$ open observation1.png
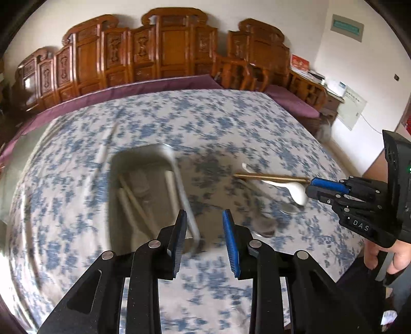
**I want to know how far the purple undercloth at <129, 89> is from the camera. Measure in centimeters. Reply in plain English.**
87.5 cm or so.

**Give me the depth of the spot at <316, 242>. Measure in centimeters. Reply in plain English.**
About 24.4 cm from the camera.

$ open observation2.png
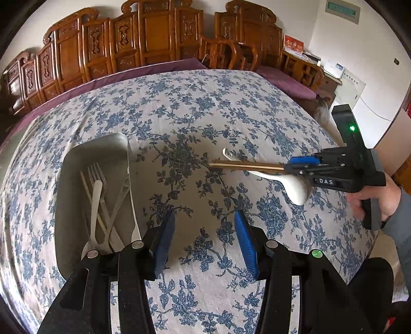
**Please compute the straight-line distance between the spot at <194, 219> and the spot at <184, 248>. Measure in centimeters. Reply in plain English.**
~4.2 cm

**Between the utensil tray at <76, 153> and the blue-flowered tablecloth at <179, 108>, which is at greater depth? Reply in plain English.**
The blue-flowered tablecloth is more distant.

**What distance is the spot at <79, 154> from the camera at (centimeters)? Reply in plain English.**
Somewhere near 20.5 cm.

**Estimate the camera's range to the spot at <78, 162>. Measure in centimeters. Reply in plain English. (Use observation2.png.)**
Around 21.0 cm.

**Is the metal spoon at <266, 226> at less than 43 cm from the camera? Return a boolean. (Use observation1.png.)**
true

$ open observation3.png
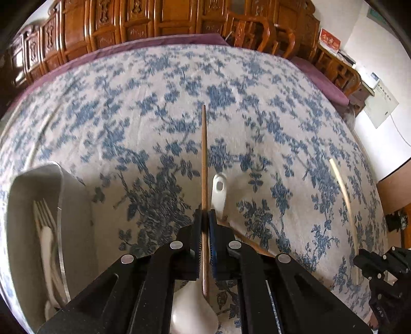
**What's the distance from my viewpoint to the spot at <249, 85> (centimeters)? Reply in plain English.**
Depth: 26.6 cm.

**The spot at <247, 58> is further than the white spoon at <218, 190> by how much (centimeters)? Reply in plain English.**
By about 20.2 cm.

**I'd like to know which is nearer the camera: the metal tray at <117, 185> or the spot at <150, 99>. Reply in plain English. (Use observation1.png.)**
The closer one is the metal tray at <117, 185>.

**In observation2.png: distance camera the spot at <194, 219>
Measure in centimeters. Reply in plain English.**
Approximately 20.8 cm.

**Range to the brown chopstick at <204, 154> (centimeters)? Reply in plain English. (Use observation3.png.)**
Around 15.5 cm.

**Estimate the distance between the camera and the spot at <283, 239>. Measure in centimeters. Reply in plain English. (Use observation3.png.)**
14.7 cm from the camera.

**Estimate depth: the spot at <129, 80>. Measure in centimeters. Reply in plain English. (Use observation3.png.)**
I'd say 23.8 cm.

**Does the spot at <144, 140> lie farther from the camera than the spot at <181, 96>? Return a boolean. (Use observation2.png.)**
false

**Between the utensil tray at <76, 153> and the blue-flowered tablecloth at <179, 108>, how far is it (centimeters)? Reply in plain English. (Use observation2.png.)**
About 25.4 cm, straight-line.

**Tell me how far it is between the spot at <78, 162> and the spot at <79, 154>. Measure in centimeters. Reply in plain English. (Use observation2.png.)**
Roughly 1.7 cm.

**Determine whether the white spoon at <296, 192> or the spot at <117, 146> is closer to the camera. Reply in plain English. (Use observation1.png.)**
Looks like the white spoon at <296, 192>.

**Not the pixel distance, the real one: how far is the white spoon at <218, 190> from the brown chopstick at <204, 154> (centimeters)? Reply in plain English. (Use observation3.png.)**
Roughly 3.9 cm.

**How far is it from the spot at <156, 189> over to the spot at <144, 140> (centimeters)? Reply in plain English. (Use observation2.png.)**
approx 11.3 cm

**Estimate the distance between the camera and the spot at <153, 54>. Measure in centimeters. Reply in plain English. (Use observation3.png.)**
30.0 cm, roughly.

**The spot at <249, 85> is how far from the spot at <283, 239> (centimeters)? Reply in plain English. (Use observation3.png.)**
I'd say 27.3 cm.

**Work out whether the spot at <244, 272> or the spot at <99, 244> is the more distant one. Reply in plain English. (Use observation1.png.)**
The spot at <99, 244> is further away.

